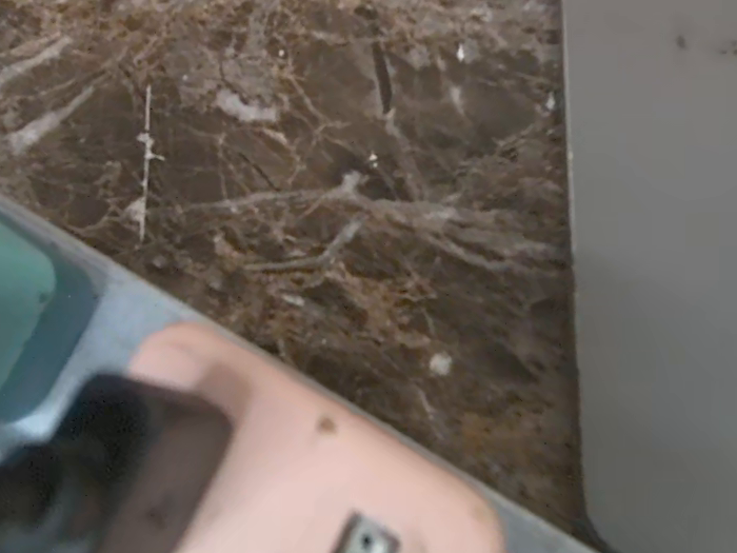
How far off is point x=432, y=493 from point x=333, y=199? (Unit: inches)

~3.4 in.

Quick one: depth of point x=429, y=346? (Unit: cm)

~14.1 cm.

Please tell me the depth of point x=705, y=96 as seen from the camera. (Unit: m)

~0.130 m.

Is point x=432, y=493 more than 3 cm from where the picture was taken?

Yes.

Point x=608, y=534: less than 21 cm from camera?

Yes.

